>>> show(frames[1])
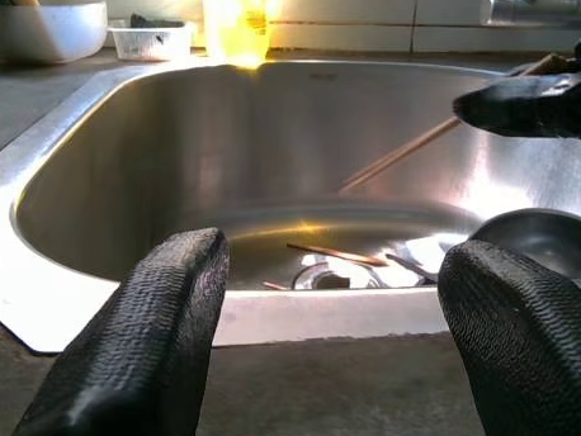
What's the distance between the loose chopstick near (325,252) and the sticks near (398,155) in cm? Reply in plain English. Somewhere around 14.5 cm.
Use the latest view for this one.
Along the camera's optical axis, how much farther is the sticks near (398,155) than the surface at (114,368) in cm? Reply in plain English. Roughly 54.9 cm.
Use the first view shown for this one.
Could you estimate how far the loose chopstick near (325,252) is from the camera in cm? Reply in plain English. 59.8 cm or so.
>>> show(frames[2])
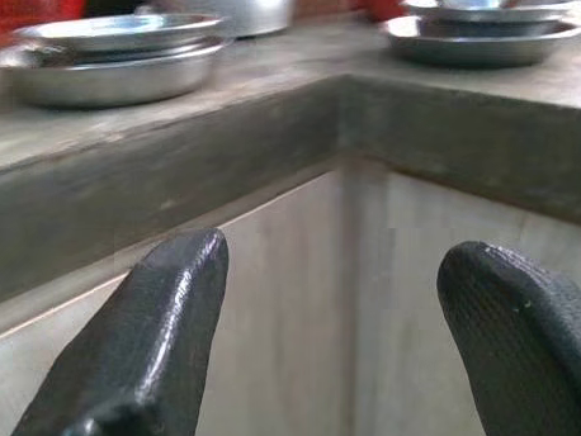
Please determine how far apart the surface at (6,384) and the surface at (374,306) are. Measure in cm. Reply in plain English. Estimated: 37.6 cm.
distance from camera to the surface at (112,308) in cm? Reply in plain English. That's 7.1 cm.
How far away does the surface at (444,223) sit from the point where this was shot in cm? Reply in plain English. Close to 47.0 cm.
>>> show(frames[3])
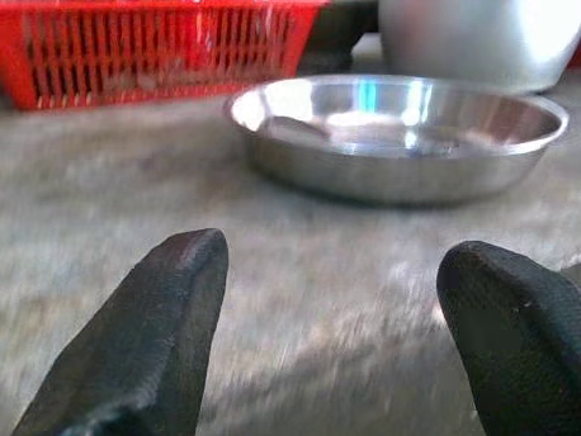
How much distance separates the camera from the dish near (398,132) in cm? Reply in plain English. Looks like 33.8 cm.
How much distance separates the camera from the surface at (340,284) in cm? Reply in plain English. Approximately 18.1 cm.
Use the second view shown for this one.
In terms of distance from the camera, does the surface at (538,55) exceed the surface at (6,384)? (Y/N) Y
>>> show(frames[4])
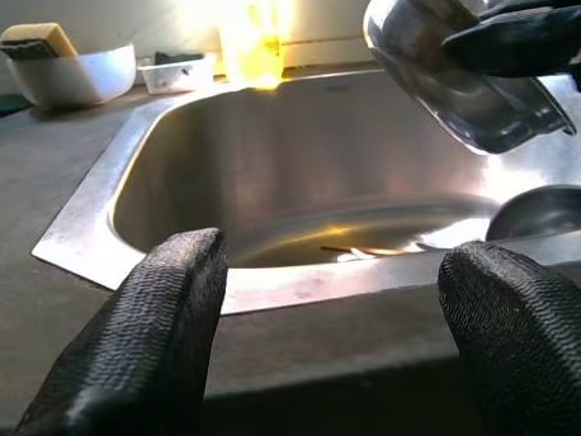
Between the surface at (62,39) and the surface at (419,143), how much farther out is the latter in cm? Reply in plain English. It's 12.7 cm deeper.
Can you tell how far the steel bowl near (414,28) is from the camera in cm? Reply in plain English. Its depth is about 27.2 cm.
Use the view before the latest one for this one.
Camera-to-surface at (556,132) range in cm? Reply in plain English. Close to 23.5 cm.
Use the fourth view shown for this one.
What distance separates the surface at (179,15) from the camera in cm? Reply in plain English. 62.9 cm or so.
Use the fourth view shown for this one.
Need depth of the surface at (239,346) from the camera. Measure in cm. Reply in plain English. I'd estimate 16.4 cm.
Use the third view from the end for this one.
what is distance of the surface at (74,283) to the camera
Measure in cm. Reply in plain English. The camera is 33.1 cm from the surface at (74,283).
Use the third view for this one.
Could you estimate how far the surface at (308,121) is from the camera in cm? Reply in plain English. Roughly 34.3 cm from the viewpoint.
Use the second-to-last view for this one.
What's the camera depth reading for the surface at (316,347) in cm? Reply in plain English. Maybe 15.1 cm.
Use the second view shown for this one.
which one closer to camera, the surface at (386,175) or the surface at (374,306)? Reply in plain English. Closer: the surface at (386,175)
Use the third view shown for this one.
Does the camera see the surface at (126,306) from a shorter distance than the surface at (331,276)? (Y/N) Y
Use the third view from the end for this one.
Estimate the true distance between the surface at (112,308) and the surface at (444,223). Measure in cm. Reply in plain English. roughly 43.2 cm
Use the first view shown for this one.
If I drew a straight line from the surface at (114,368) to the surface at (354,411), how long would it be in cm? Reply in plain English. Roughly 7.5 cm.
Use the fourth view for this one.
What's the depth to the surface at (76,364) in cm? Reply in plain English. Estimated at 6.2 cm.
